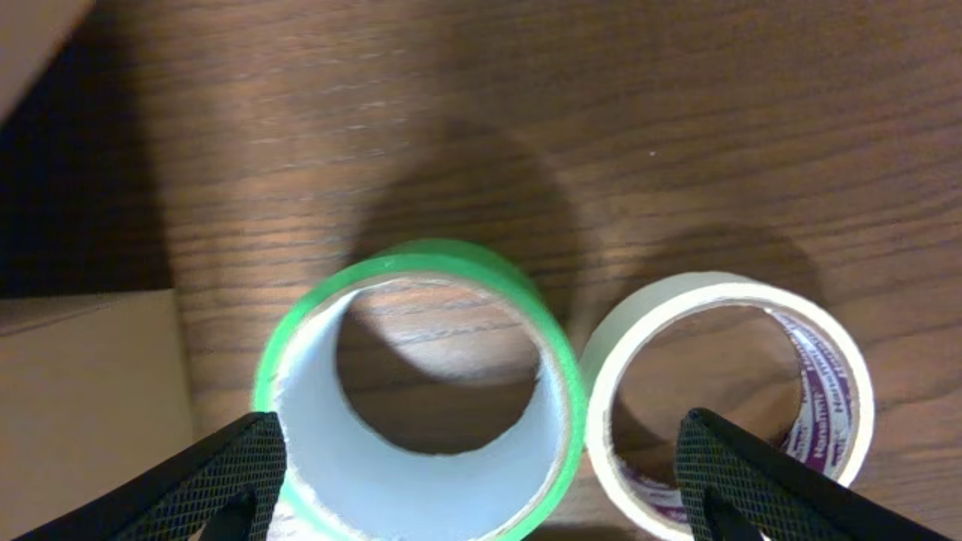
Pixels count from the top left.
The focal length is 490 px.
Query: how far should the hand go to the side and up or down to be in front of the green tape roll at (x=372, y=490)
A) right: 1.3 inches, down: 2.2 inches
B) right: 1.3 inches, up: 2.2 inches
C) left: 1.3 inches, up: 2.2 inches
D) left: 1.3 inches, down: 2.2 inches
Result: D
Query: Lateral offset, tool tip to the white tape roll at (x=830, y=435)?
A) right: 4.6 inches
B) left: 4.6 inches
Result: A
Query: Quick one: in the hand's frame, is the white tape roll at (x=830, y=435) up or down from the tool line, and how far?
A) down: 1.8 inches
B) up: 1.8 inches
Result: A
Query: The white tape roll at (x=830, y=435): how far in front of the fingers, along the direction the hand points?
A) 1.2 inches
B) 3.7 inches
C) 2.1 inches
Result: C
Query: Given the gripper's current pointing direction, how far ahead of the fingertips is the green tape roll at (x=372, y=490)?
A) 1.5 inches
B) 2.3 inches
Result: A
